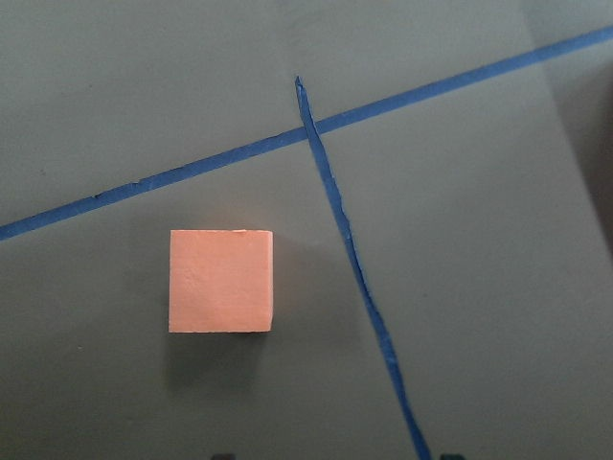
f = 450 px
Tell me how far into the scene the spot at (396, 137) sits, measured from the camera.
13.0 inches
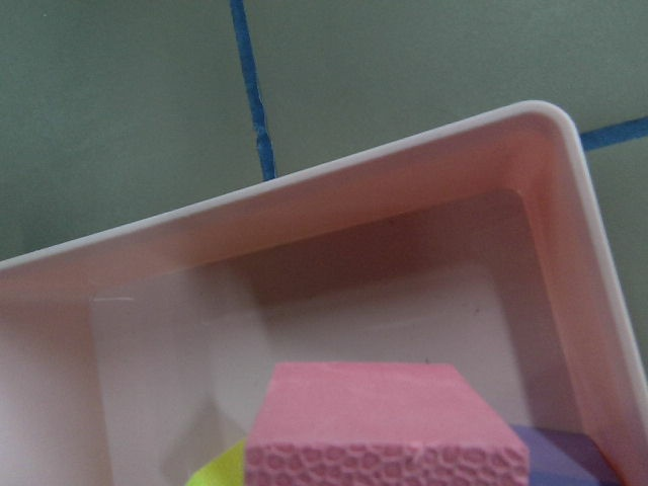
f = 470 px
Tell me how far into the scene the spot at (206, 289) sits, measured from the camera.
12.3 inches
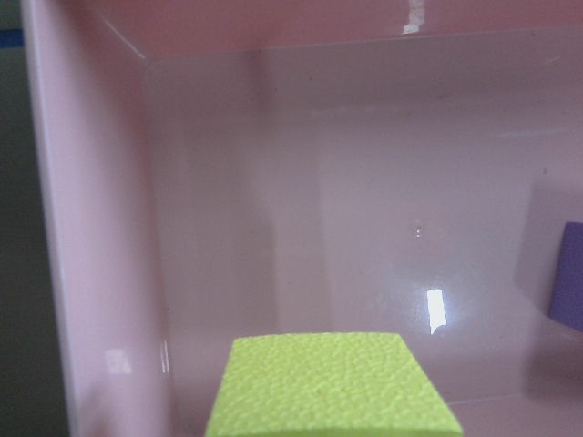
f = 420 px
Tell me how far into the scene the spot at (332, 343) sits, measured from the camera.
4.9 inches
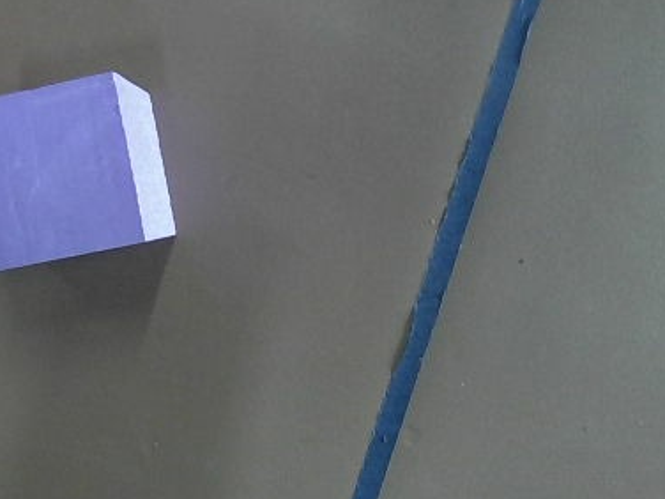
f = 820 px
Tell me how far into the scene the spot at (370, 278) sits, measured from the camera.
13.4 inches
